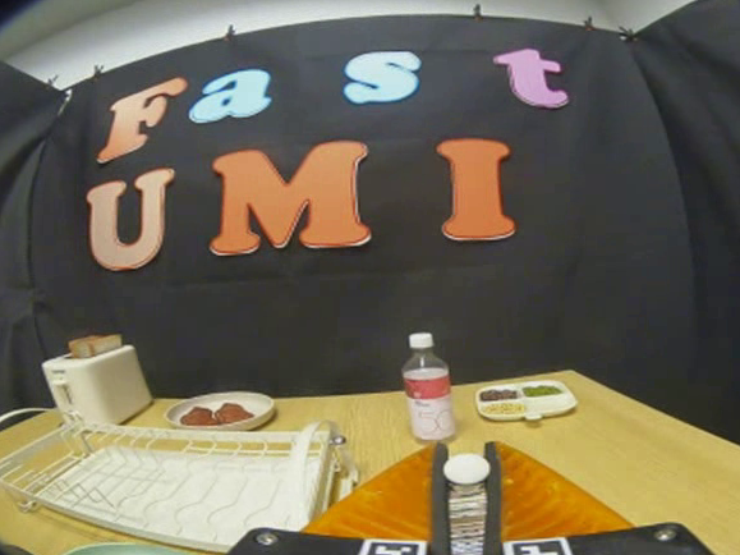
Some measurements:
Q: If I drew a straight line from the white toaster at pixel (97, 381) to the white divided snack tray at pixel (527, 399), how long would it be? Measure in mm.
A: 728
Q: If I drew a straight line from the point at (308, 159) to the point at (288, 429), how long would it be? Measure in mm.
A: 594
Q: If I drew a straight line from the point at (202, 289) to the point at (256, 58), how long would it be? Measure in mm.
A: 633
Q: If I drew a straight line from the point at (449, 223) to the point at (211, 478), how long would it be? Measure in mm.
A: 669
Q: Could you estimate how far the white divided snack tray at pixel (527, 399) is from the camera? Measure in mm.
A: 603
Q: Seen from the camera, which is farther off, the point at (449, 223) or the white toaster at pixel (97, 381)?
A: point at (449, 223)
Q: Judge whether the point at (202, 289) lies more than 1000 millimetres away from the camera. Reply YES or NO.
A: NO
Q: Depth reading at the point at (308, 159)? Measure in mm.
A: 840
